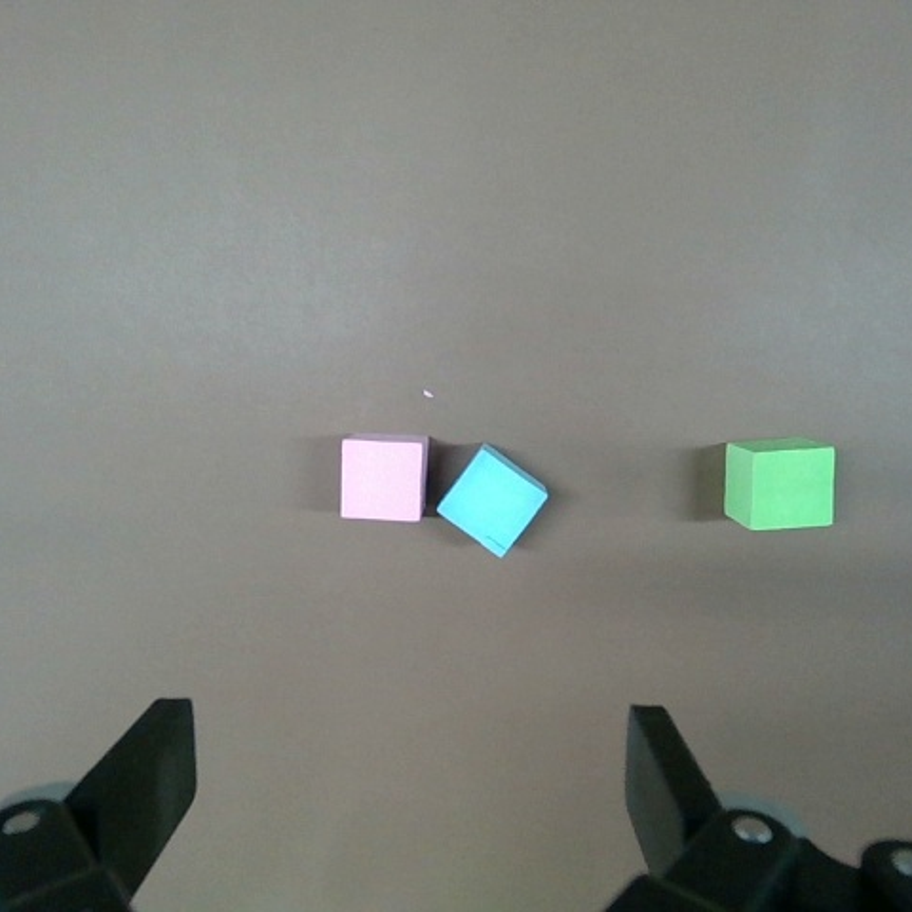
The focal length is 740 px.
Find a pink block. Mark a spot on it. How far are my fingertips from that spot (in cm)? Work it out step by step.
Where the fingertips would meet: at (411, 742), depth ≈ 16.4 cm
Pink block: at (382, 464), depth ≈ 54.9 cm
Forward = object depth - fingertip depth = 54.9 - 16.4 = 38.5 cm
Right of the fingertips ≈ -4.6 cm
Down from the fingertips ≈ -6.2 cm
Straight-line distance = √(forward² + right² + down²) = √(38.5² + (-4.6)² + (-6.2)²) = 39.3 cm
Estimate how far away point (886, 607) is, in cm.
61.1
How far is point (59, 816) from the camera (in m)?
0.108
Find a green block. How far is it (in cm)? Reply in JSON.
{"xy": [779, 479], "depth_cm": 54.0}
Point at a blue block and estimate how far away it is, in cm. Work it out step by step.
Pixel: (496, 498)
Opposite edges: (459, 475), (527, 525)
Size in the image = √((527 - 459)² + (525 - 475)²) = 84 px
Actual size ≈ 6.3 cm
Depth = focal length × actual size / size in the image = 740 × 6.3 / 84 = 55.5 cm
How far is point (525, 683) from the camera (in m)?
0.631
